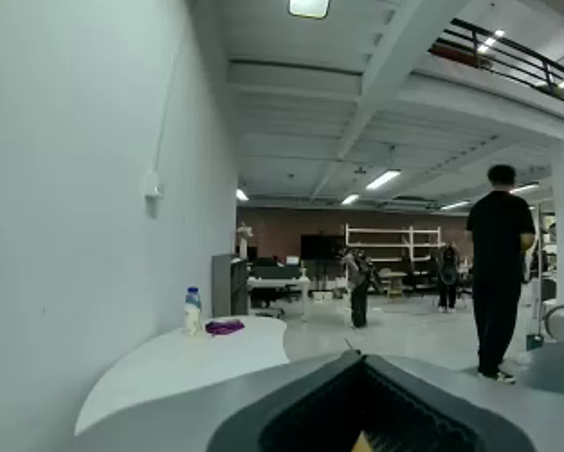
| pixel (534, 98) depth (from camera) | 1.90 metres |
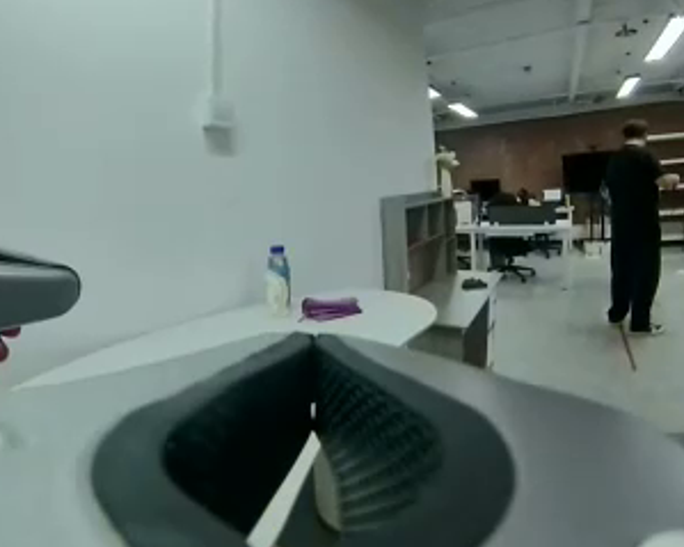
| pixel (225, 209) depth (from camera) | 0.99 metres |
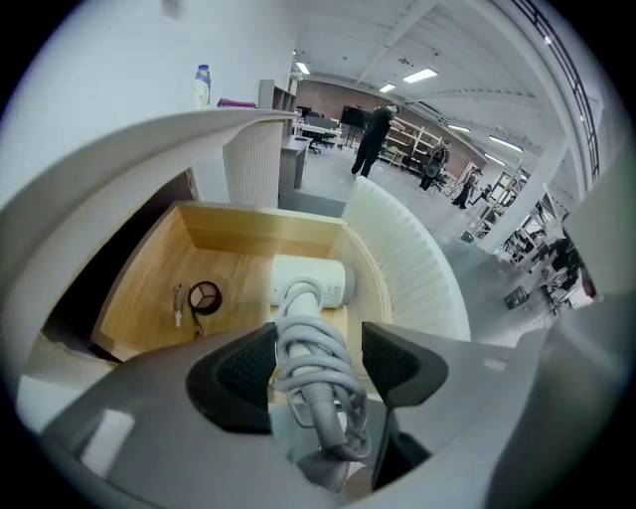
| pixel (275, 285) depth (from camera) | 0.18 metres |
